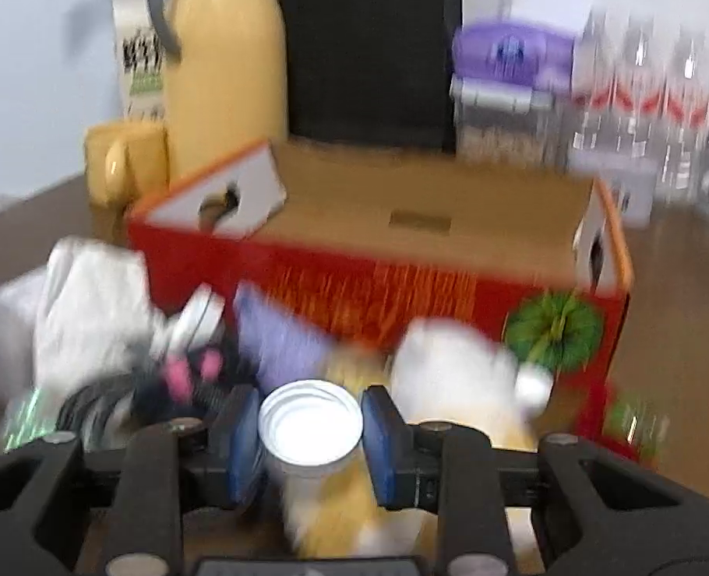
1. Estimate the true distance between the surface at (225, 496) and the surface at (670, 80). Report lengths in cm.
Roughly 69.7 cm in a straight line.
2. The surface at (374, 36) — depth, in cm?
Maybe 62.3 cm.
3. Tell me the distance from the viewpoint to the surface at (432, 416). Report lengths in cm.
It's 23.0 cm away.
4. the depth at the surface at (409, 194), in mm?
Close to 549 mm.
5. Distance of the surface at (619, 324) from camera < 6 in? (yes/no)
No.
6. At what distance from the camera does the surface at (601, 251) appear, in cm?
Roughly 39.5 cm.
